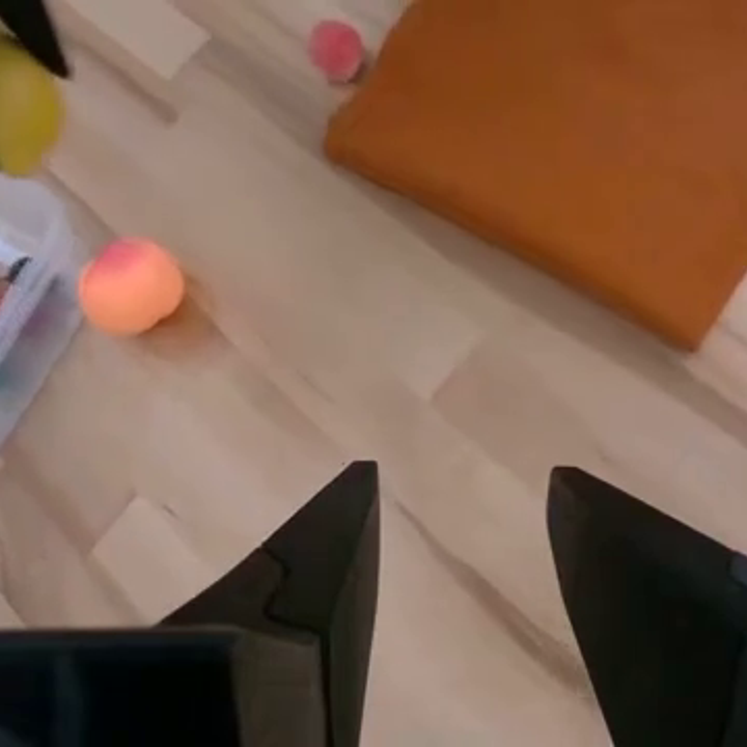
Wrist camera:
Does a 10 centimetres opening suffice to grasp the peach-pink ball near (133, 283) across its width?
yep
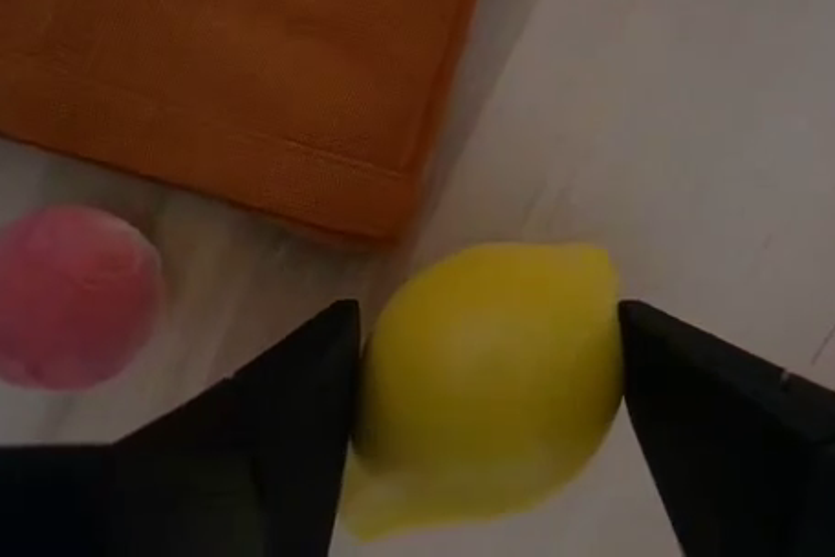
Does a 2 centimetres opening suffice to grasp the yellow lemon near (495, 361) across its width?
nope
